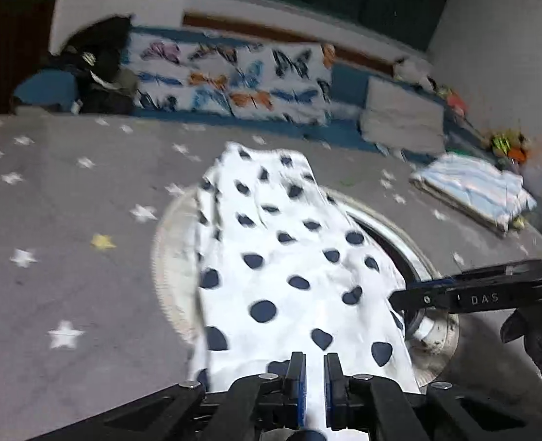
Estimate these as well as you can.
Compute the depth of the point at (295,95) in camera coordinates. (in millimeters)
That's 1907 mm.
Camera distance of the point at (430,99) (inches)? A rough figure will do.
85 in.
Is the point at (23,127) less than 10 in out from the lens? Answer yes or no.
no
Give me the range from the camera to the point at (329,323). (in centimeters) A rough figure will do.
About 27 cm from the camera.
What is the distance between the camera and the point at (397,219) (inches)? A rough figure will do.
That's 19 in.
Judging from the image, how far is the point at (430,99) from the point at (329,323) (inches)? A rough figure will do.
~92 in
